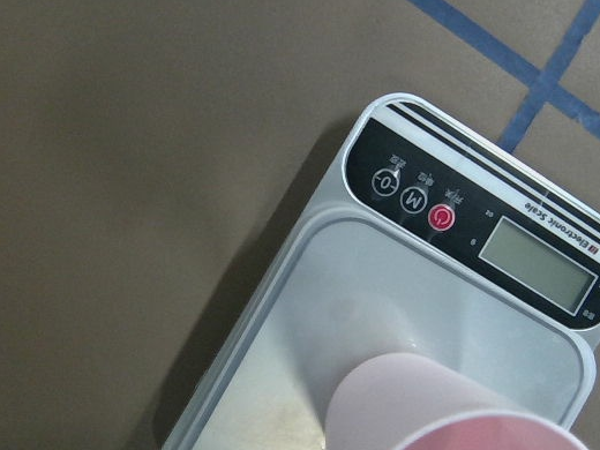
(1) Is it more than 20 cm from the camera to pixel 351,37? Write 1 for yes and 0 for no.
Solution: 1
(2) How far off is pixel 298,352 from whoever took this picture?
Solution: 21.7 cm
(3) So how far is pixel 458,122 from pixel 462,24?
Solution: 5.0 cm
